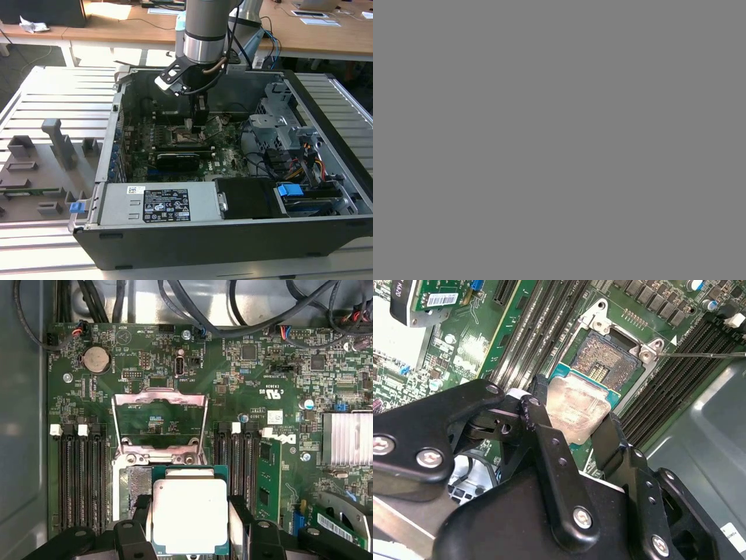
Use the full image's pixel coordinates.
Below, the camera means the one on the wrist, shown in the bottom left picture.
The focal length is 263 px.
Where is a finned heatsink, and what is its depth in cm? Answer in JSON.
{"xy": [355, 438], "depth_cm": 20.9}
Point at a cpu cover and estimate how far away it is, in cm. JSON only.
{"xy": [157, 395], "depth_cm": 16.6}
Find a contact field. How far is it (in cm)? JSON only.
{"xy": [137, 483], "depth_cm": 20.8}
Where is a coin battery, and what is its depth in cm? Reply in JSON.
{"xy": [95, 358], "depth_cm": 20.4}
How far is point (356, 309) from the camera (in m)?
0.210
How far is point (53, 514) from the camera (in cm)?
20.9
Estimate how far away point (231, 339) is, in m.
0.214
